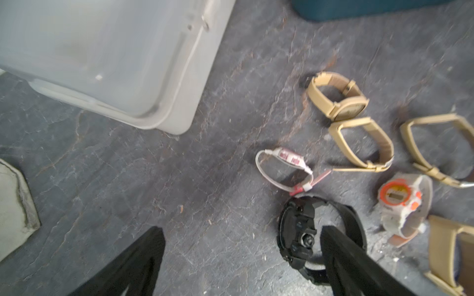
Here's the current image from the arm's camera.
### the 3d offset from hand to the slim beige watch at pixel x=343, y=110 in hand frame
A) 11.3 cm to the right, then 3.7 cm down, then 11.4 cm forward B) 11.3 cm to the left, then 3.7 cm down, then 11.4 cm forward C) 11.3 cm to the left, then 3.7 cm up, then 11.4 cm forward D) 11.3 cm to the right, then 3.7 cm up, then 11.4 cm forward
D) 11.3 cm to the right, then 3.7 cm up, then 11.4 cm forward

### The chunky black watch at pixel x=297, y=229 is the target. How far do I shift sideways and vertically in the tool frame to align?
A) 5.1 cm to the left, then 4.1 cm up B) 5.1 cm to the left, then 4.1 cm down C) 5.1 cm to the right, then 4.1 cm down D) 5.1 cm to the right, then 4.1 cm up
C) 5.1 cm to the right, then 4.1 cm down

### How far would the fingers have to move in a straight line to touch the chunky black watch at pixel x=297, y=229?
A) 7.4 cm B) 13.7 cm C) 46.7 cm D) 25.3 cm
A) 7.4 cm

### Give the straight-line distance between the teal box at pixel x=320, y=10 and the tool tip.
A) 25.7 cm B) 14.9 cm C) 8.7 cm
A) 25.7 cm

